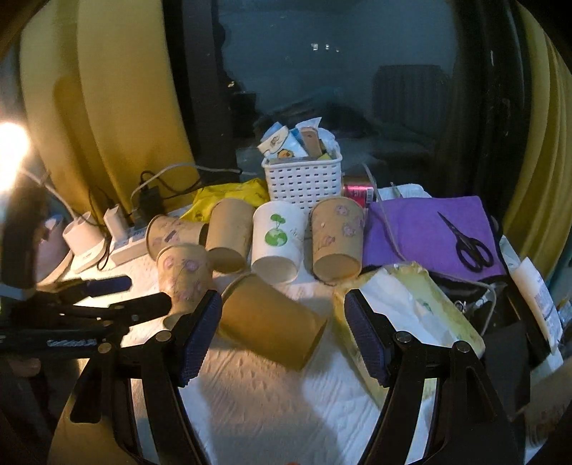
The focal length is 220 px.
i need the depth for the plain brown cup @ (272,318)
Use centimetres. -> Close to 16.0 centimetres.
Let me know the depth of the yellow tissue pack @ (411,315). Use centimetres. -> Maybe 13.1 centimetres.
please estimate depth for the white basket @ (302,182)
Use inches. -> That's 10.7 inches.
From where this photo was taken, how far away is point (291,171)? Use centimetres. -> Around 26.5 centimetres.
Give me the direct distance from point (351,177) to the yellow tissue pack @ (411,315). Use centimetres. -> Roughly 23.7 centimetres.
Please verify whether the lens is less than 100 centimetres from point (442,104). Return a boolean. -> True
